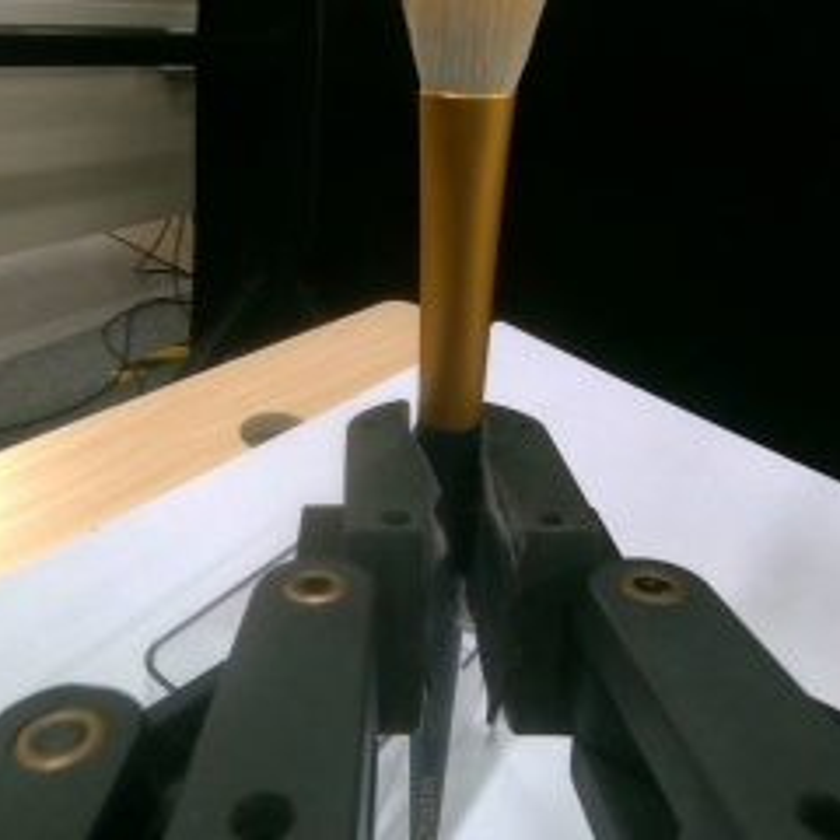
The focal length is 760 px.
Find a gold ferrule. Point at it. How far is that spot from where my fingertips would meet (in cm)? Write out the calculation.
Where the fingertips would meet: at (433, 470), depth: about 11.4 cm
Gold ferrule: at (463, 117), depth: about 7.7 cm
Forward = object depth - fingertip depth = 7.7 - 11.4 = -3.7 cm
Right of the fingertips: about 0.0 cm
Down from the fingertips: about -3.8 cm
Straight-line distance = sqrt(forward^2 + right^2 + down^2) = sqrt((-3.7)^2 + 0.0^2 + (-3.8)^2) = 5.3 cm
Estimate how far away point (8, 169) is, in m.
1.436
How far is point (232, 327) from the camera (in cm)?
151.5
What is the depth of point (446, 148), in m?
0.079
